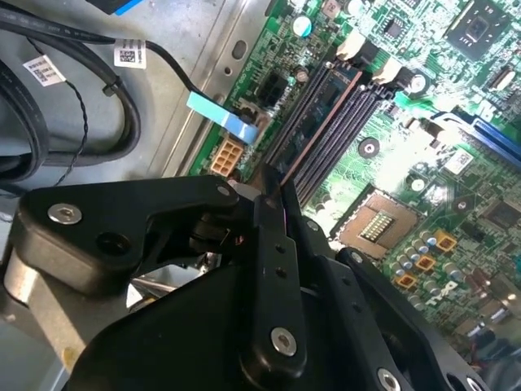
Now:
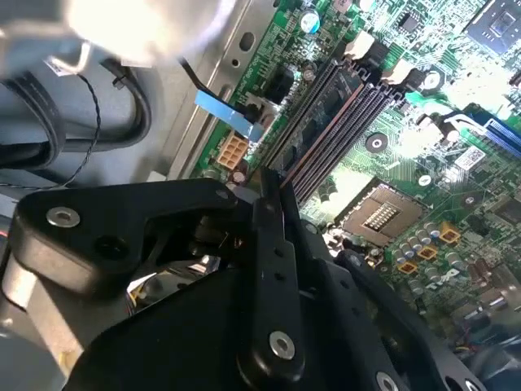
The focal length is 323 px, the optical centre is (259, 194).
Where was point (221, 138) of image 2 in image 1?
[213, 146]
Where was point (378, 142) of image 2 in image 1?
[371, 147]
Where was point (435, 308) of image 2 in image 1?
[437, 326]
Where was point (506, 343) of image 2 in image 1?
[516, 354]
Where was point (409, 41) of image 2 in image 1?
[395, 46]
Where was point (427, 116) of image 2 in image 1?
[416, 120]
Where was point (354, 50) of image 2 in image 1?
[346, 49]
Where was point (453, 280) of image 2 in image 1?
[452, 294]
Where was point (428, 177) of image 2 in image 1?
[421, 182]
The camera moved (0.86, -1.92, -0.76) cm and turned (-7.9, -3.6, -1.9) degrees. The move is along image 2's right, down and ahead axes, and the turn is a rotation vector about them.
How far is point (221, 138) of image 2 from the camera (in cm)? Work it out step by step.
Same point in image 1: (213, 146)
Lens distortion: small
Corrected for the turn = (213, 146) rotated by (7.9, 3.6, 1.9) degrees = (235, 99)
Disparity in y = 99 − 138 = -39 px
Pixels from centre = 99 − 194 = -95 px
Depth = (focal length × move down − pixels from centre × move ahead) / disparity = (323 × (-1.92) − (-95) × (-0.76)) / (-39) = (-620.16 − 72.2) / (-39) = -692.36 / (-39) = 17.8 cm
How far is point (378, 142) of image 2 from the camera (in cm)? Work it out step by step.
Same point in image 1: (371, 147)
Lens distortion: small
Corrected for the turn = (371, 147) rotated by (7.9, 3.6, 1.9) degrees = (400, 103)
Disparity in y = 103 − 142 = -39 px
Pixels from centre = 103 − 194 = -91 px
Depth = (focal length × move down − pixels from centre × move ahead) / disparity = (323 × (-1.92) − (-91) × (-0.76)) / (-39) = (-620.16 − 69.16) / (-39) = -689.32 / (-39) = 17.7 cm
